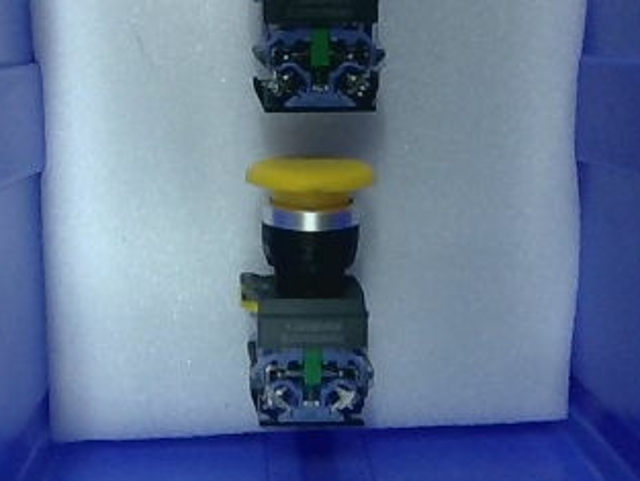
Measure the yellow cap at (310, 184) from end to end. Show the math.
Actual size ≈ 3.2 cm
Opposite edges: (256, 184), (369, 184)
Size in the image = 369 - 256 = 113 px
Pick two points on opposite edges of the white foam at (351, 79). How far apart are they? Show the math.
Actual size ≈ 16.5 cm
Opposite edges: (46, 79), (573, 79)
Size in the image = 573 - 46 = 527 px
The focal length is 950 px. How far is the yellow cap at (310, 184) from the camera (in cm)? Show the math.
Distance = focal length × actual size / size in the image = 950 × 3.2 / 113 = 26.9 cm
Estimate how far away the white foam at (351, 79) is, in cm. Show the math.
Distance = focal length × actual size / size in the image = 950 × 16.5 / 527 = 29.7 cm
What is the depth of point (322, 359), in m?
0.280
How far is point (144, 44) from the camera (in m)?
0.293
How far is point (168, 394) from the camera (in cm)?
30.9
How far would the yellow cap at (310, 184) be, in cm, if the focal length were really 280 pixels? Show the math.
Distance = focal length × actual size / size in the image = 280 × 3.2 / 113 = 7.9 cm
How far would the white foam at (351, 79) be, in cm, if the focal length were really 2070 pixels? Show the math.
Distance = focal length × actual size / size in the image = 2070 × 16.5 / 527 = 64.8 cm
